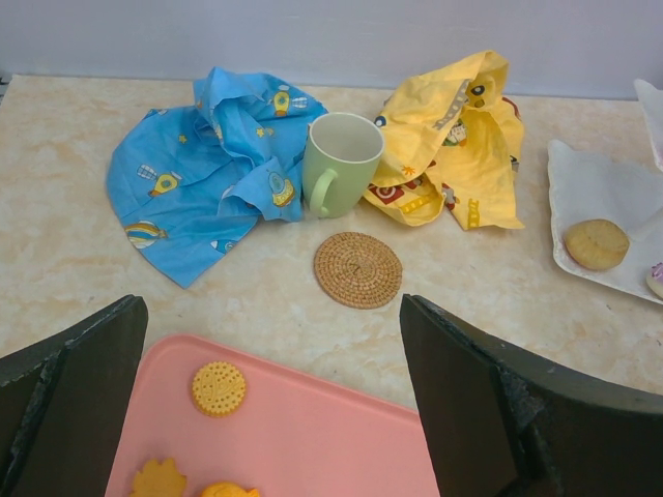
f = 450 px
Operator: Which side of the round yellow biscuit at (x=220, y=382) would you tap to send it away from the middle of the picture, left or right?
Robot: Right.
Operator: If a conveyor moved the round yellow biscuit sideways until it reached the gripper, would it carry the round yellow biscuit left or right in the camera image?
Robot: Right.
